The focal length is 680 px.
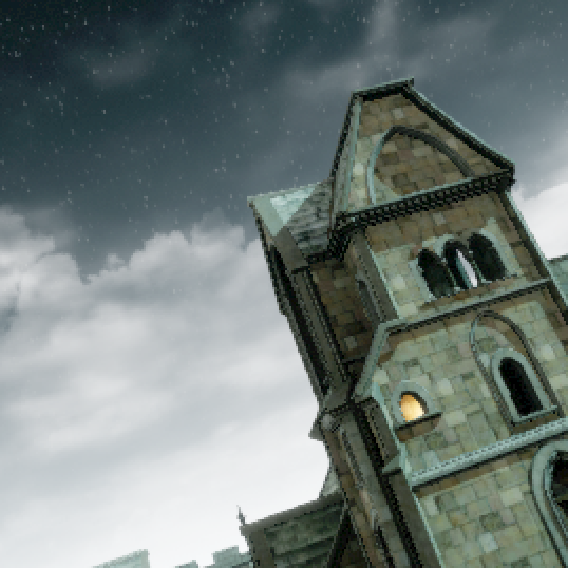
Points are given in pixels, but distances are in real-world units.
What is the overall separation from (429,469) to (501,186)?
10281 millimetres

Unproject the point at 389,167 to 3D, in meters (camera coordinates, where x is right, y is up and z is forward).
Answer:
(3.77, 4.20, 24.03)

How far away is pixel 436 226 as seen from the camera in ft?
76.4

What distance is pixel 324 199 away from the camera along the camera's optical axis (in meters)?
27.6

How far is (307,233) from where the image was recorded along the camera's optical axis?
26.0m

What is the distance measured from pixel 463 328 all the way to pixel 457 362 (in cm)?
117

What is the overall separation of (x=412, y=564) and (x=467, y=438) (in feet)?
13.9

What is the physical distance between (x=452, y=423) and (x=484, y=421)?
99 centimetres

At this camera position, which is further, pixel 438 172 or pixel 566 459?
pixel 438 172

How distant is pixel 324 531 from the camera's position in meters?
30.1

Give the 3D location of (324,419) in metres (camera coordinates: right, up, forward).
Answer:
(1.52, -5.05, 25.82)

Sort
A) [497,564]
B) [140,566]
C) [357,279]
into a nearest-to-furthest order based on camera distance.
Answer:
1. [497,564]
2. [357,279]
3. [140,566]

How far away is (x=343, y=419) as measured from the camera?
2269cm

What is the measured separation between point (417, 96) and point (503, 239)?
6110 millimetres

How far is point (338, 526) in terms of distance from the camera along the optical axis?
28.8 metres

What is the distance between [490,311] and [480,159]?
18.7 feet

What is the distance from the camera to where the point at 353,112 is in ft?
78.8

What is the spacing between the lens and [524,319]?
22207mm

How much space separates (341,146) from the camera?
89.0 ft

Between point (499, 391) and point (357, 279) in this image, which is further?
point (357, 279)

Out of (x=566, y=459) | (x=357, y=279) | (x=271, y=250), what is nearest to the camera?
(x=566, y=459)

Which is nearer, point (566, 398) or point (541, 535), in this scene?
point (541, 535)

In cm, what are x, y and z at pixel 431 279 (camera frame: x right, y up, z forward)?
(683, 27, 3135)
